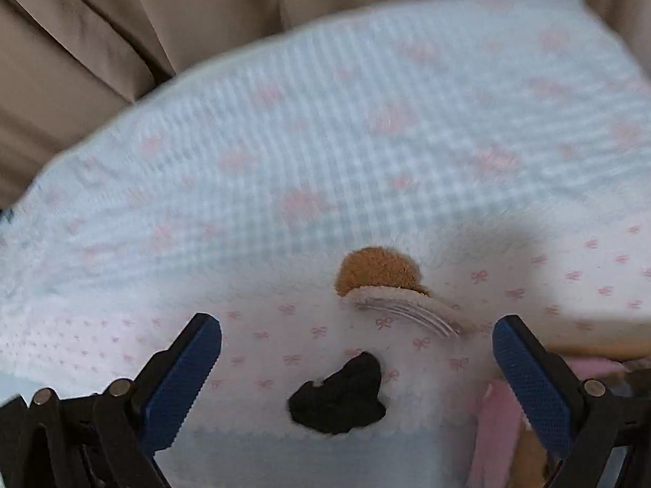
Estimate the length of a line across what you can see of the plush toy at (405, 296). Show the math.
Real size ≈ 4.4 cm
Opposite edges: (399, 315), (417, 266)
Size in pixels = sqrt((417 - 399)^2 + (315 - 266)^2) = 52 px
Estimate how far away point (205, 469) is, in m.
0.23
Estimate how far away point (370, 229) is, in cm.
29.2
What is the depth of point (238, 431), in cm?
24.2
